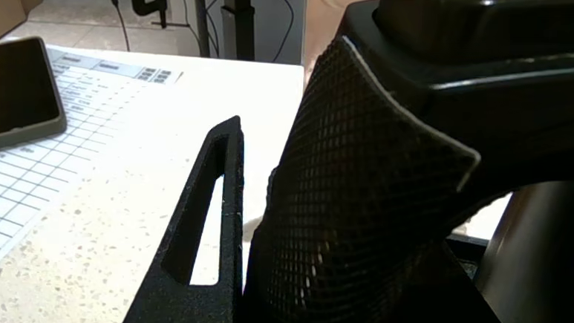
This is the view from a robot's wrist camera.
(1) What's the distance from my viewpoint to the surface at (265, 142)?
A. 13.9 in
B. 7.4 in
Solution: A
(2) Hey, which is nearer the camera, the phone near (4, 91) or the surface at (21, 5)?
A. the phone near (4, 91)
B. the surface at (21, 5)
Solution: A
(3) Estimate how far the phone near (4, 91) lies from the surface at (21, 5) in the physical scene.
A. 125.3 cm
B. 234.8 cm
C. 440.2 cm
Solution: B
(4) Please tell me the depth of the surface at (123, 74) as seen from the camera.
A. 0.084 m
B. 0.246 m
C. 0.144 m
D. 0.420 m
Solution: D
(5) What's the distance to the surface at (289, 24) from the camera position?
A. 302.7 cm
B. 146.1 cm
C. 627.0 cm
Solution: B
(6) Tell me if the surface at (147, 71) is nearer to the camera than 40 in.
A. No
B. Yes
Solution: B
